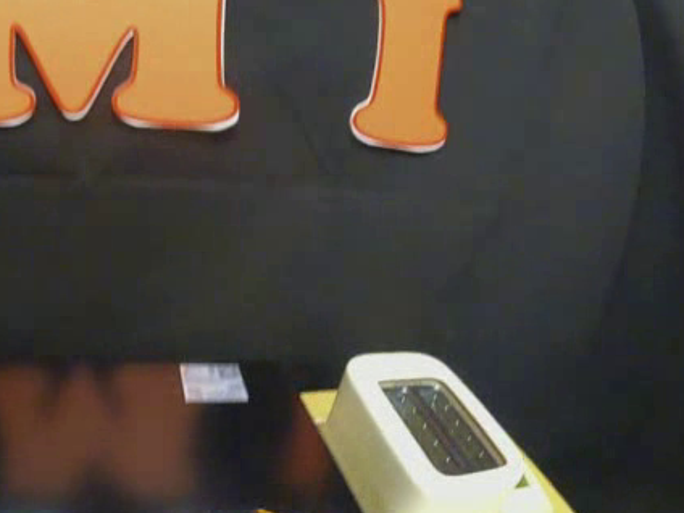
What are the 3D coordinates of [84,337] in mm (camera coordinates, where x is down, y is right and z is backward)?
(119, -323, -605)

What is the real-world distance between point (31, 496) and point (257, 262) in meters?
0.48

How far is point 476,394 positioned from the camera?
0.94 metres

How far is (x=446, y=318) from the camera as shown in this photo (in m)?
0.84

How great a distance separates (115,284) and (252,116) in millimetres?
288

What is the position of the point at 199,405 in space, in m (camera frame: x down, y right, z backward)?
(0.114, -0.091, -0.329)

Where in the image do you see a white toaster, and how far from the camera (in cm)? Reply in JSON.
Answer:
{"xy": [433, 457], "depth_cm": 39.4}

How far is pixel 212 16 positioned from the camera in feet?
1.76

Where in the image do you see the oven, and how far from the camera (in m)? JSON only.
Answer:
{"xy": [86, 460], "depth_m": 0.249}

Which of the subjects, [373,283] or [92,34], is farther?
[373,283]

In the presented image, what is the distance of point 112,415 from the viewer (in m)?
0.29

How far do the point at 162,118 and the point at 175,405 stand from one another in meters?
0.38

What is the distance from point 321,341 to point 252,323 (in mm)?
114

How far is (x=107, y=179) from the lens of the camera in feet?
1.81

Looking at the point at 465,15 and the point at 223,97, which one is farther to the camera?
the point at 465,15

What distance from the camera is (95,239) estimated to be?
56.8cm

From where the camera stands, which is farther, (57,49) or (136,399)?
(57,49)

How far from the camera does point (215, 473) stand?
0.27m

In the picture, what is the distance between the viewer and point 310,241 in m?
0.69
